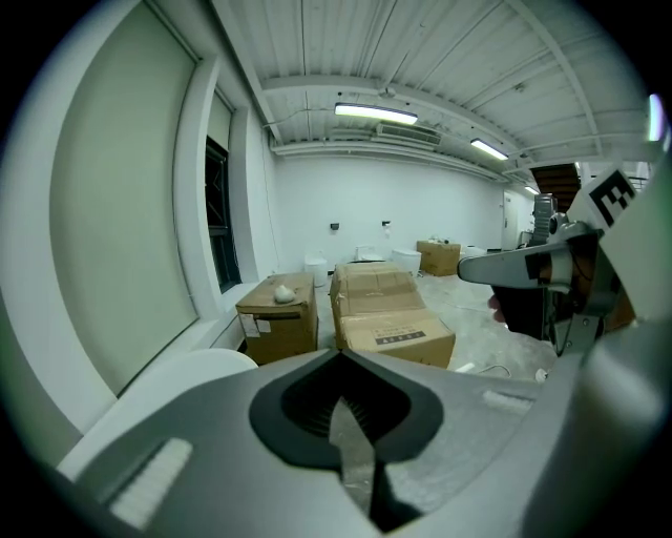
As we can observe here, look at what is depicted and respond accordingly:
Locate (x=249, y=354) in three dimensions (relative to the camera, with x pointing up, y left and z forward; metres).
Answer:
(-0.679, 0.707, 1.093)

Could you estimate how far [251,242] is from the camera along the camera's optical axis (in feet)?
5.094

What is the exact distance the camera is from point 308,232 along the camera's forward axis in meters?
2.824

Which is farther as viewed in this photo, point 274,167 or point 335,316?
point 274,167

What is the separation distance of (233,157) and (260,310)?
5.408ft

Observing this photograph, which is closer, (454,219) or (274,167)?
(274,167)

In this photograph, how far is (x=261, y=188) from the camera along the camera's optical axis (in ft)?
6.045

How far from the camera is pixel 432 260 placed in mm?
2789

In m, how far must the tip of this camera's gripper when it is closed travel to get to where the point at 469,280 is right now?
0.136

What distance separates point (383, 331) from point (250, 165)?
6.642 ft

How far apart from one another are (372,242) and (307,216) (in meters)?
1.321

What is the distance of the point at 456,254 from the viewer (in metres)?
2.626

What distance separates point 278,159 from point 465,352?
3669 millimetres

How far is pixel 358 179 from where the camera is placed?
2689 mm

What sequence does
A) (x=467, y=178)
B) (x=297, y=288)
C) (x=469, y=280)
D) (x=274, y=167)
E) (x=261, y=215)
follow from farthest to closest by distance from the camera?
(x=467, y=178) > (x=274, y=167) > (x=261, y=215) > (x=297, y=288) > (x=469, y=280)

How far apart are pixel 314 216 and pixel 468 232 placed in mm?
3671

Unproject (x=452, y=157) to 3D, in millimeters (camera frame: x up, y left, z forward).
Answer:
(2390, -2414, 2474)

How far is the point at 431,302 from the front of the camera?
180.7 cm

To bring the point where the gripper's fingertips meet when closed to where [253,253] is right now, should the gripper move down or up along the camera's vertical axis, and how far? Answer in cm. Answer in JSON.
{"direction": "up", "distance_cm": 23.3}

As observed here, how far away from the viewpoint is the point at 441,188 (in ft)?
9.392

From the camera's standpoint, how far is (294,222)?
274.4cm

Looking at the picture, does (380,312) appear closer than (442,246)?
Yes

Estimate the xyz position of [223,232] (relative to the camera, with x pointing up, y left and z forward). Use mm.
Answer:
(386, 1167, 1395)

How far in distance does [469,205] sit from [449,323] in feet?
11.154

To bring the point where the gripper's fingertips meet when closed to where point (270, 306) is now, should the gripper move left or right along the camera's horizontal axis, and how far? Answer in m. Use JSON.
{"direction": "left", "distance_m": 0.395}

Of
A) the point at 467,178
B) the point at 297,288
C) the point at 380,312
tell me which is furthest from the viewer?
the point at 467,178

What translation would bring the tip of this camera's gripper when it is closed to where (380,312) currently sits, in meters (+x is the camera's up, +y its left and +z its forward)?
(-0.192, -0.243, 0.775)
